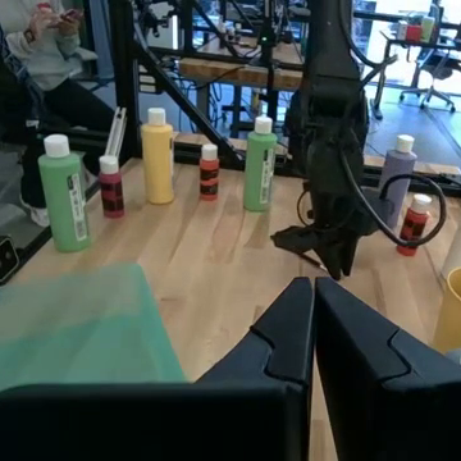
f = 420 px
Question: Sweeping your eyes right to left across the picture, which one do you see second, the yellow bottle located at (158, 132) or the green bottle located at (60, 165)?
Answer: the green bottle

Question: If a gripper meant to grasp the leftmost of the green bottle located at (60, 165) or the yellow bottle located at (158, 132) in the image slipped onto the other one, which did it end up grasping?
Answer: the yellow bottle

